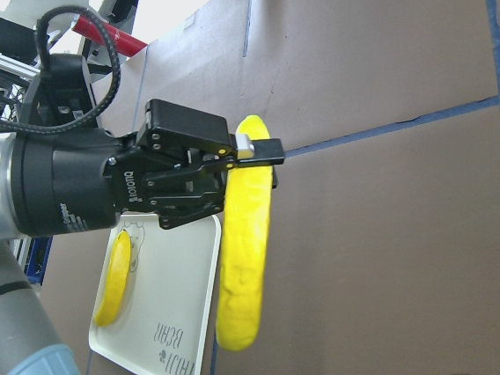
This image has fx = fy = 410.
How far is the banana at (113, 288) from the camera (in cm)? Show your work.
Physical span ~ 17.6 cm
Edge pixels: (104, 326), (127, 233)
Apparent span = sqrt((127 - 104)**2 + (326 - 233)**2) = 96 px
Depth = focal length * physical span / apparent span = 410 * 17.6 / 96 = 75.2 cm
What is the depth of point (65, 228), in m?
0.29
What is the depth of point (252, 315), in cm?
28.6
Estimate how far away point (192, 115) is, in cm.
29.0
